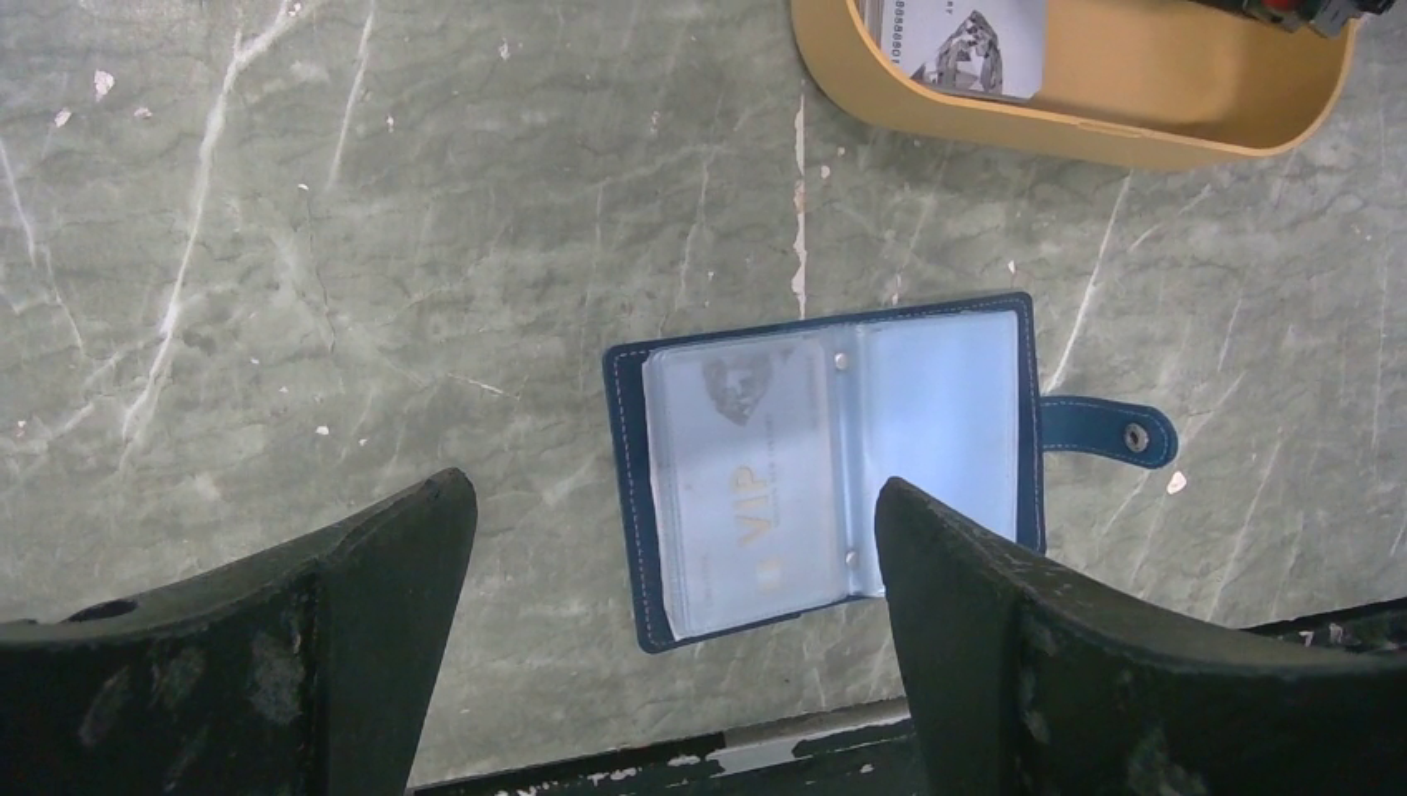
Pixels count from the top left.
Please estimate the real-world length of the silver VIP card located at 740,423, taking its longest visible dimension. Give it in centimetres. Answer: 9.4 centimetres
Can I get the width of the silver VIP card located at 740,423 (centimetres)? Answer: 6.2 centimetres
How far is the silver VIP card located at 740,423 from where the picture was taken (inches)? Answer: 9.0 inches
